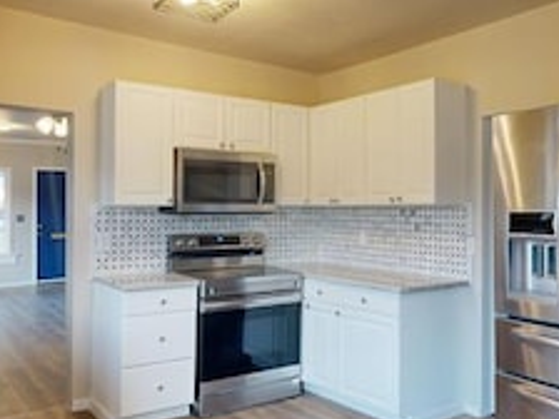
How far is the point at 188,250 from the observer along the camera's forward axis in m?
4.58

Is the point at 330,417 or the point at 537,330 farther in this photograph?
the point at 330,417

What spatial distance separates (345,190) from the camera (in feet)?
14.5

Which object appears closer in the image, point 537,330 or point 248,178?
point 537,330

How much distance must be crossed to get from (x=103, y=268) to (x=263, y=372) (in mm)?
1258

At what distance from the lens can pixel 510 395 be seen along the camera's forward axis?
2551mm

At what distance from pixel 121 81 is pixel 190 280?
133 cm

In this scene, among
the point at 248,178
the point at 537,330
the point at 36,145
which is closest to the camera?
the point at 537,330

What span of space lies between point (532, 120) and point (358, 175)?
73.2 inches

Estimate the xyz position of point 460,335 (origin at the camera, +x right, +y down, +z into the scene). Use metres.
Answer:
(1.21, 0.83, 3.93)

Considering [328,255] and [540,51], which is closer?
[540,51]

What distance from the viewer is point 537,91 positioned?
3619mm

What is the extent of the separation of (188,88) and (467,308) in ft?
8.20

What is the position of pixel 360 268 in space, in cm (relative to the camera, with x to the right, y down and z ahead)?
(65, 46, 470)

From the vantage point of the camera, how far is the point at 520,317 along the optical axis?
2527 mm

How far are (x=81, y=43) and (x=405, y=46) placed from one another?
7.07 ft

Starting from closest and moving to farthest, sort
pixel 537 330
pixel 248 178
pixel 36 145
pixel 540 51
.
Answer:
pixel 537 330, pixel 540 51, pixel 248 178, pixel 36 145

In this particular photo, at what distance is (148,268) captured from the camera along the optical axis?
14.7ft

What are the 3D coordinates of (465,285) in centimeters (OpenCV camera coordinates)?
(123, 50, 391)

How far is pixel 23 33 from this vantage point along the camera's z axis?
13.7 ft

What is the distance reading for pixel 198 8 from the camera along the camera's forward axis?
3544mm

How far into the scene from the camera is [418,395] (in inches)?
145

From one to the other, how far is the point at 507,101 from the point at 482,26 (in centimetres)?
54
